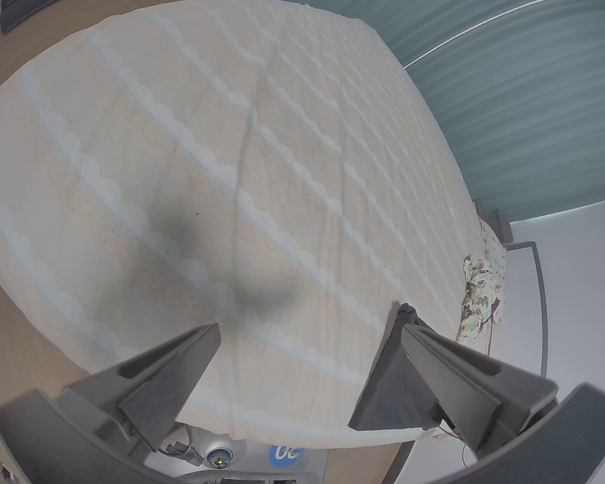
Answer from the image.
> distance camera the spot at pixel x=421, y=217
Give it in inches. Answer in a sentence.
By my estimate, the spot at pixel x=421, y=217 is 15.7 inches from the camera.
> How far is the spot at pixel x=453, y=310 from where the picture was taken? Give it in inches. Answer in a sentence.
The scene depth at the spot at pixel x=453, y=310 is 19.0 inches.
> how far apart the spot at pixel x=453, y=310 and the spot at pixel x=302, y=214
Give it in inches. Answer in a sentence.
The real-world distance between the spot at pixel x=453, y=310 and the spot at pixel x=302, y=214 is approximately 22.7 inches.
